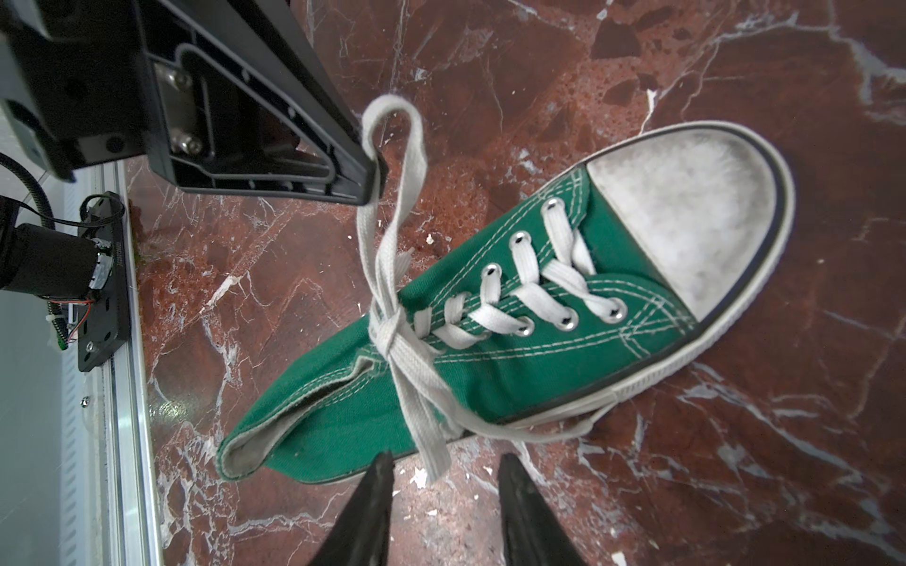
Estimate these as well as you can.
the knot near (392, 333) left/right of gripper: left
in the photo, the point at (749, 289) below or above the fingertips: above
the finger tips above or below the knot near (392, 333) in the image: below
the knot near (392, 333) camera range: 5 inches
